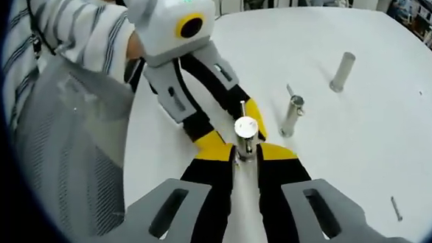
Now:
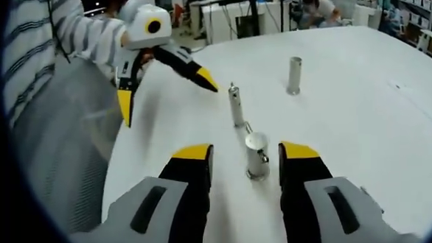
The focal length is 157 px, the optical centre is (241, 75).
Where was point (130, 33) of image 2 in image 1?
moved
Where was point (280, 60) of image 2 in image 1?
[312, 42]
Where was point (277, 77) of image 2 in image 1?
[315, 66]
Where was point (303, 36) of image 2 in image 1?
[327, 14]
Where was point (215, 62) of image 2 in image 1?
[236, 37]
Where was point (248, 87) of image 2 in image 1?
[286, 78]
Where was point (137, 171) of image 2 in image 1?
hidden
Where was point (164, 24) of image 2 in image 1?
moved
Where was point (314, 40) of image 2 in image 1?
[340, 22]
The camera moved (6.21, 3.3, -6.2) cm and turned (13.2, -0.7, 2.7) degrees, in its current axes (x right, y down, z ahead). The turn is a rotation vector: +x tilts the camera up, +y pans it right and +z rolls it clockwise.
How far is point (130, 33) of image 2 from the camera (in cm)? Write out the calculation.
Same point in image 1: it moved, so can't triangulate
Depth by eye: about 18.6 cm
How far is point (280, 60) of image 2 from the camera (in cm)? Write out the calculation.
Same point in image 1: (312, 42)
Lens distortion: too large to triangulate
Depth by eye: about 39.1 cm
